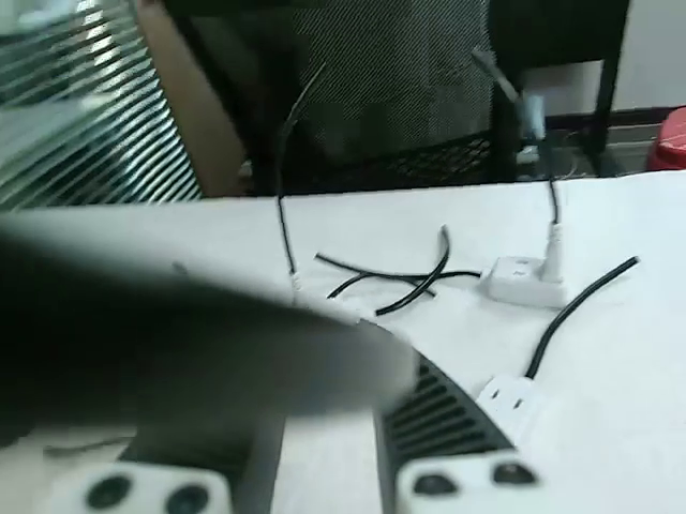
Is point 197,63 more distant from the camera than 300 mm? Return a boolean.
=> true
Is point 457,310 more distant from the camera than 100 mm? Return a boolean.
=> true
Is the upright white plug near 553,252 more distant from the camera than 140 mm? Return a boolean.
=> true
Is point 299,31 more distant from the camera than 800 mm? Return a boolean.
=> false
